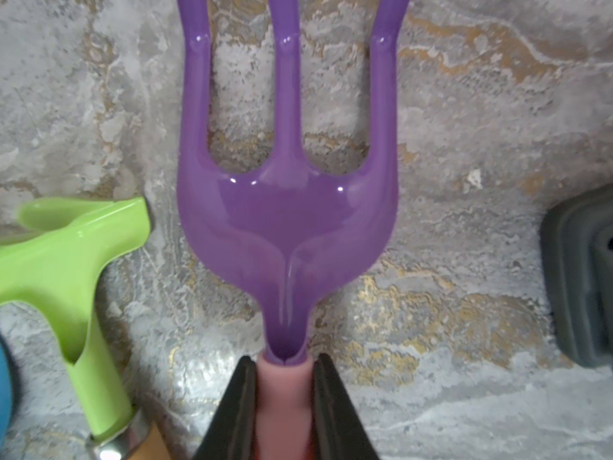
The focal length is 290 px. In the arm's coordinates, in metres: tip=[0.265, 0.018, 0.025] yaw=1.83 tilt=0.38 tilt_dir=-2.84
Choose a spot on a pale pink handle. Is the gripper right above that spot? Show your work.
Pale pink handle: at (284, 382)
Where the gripper would land: (288, 372)
Offset right in the image ≈ -0.001 m
Offset up in the image ≈ 0.009 m, ignoring height (the point only appears below the landing spot because of the viewpoint)
Image right, in the arm's axes = (cos(yaw), sin(yaw)) = (cos(1.83), sin(1.83)) = (-0.256, 0.967)
Image up, in the arm's axes = (-sin(yaw), cos(yaw)) = (-0.967, -0.256)
Move = offset right × image right + offset up × image up = -0.001 × (-0.256, 0.967) + 0.009 × (-0.967, -0.256) = (-0.008, -0.003) m
New position = tip + move = (0.265, 0.018) + (-0.008, -0.003) = (0.257, 0.015) m
Distance to move = √((-0.008)² + (-0.003)²) = 0.009 m
Lined up (within 0.02 m)? 0.009 < 0.02, so yes
